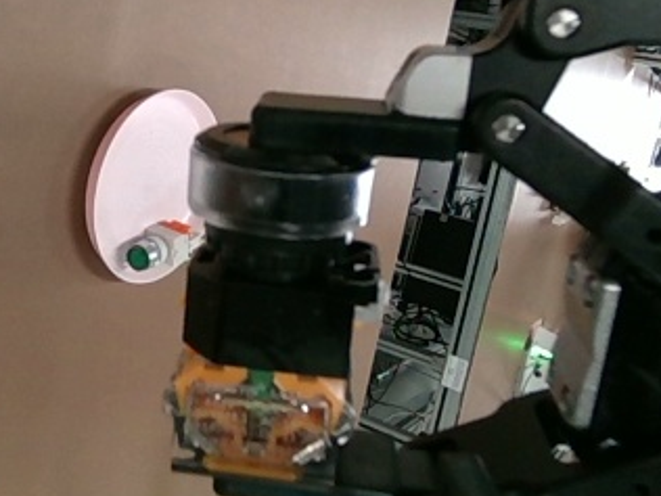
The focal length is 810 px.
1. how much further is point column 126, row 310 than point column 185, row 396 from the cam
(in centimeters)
58.5
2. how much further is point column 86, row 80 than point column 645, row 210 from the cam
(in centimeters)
47.0
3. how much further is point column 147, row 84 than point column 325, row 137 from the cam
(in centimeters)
53.2
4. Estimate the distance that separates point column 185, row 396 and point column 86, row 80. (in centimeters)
51.3
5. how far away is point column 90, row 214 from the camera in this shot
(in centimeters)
67.4
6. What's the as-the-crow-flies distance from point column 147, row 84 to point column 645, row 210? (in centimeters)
59.6
